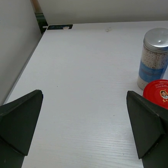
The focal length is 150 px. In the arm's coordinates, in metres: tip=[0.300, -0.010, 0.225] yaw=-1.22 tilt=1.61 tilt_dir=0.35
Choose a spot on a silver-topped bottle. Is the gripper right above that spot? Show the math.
Silver-topped bottle: at (156, 58)
Spot straight below the gripper: (98, 154)
Offset right in the picture: about 0.129 m
Offset up in the picture: about 0.140 m
Picture right, in the arm's axes = (cos(yaw), sin(yaw)) = (cos(-1.22), sin(-1.22)) = (0.344, -0.939)
Picture up, in the arm's axes = (-sin(yaw), cos(yaw)) = (0.939, 0.344)
Move = offset right * picture right + offset up * picture up = 0.129 * (0.344, -0.939) + 0.140 * (0.939, 0.344) = (0.176, -0.073) m
New position = tip + move = (0.300, -0.010) + (0.176, -0.073) = (0.476, -0.083) m
Distance to move = sqrt(0.176^2 + (-0.073)^2) = 0.191 m
Lined up (within 0.02 m)? 0.191 >= 0.02, so no
